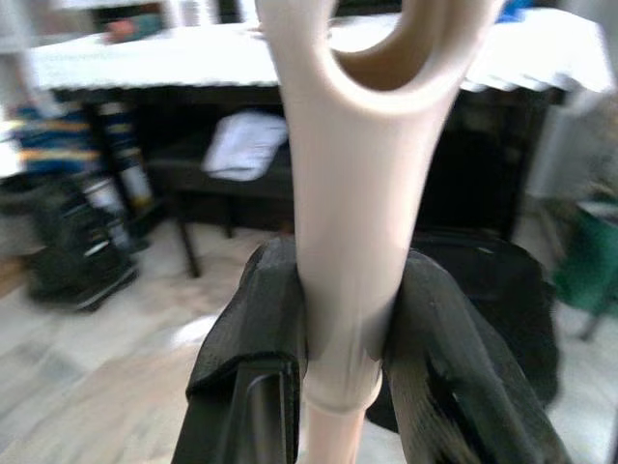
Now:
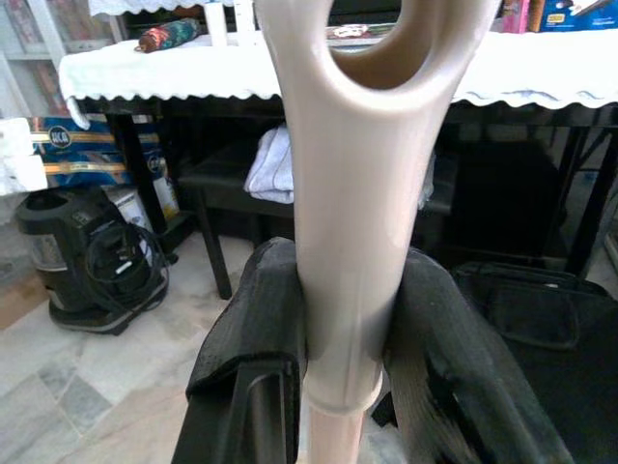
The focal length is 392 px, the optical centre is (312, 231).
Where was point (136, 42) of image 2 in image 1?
[104, 34]
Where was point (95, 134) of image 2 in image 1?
[67, 123]
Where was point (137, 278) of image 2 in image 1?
[111, 259]
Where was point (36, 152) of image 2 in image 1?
[9, 139]
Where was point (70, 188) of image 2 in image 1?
[43, 174]
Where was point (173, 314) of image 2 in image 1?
[146, 292]
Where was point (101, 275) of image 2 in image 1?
[75, 255]
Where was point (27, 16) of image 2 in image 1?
out of view
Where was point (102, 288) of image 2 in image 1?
[77, 269]
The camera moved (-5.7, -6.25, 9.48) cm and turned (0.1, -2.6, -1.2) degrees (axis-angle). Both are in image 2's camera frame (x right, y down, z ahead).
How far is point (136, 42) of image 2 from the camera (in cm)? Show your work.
In image 1: (104, 34)
Lens distortion: small
Without the rotation = (104, 34) rotated by (-0.1, 2.6, 1.2) degrees = (130, 35)
Parallax in y = 35 - 42 = -7 px, too small to triangulate
Depth ≈ 113.7 cm
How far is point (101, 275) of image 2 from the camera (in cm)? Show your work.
In image 1: (75, 255)
Lens distortion: small
Without the rotation = (75, 255) rotated by (-0.1, 2.6, 1.2) degrees = (98, 250)
Parallax in y = 250 - 275 = -25 px
Pixels from centre = 250 - 231 = 19 px
Depth = (focal length · move down - pixels from centre · move ahead) / parallax = (392 · (-6.25) - 19 · 9.48) / (-25) = (-2450 - 180.12) / (-25) = -2630.12 / (-25) = 105.2 cm
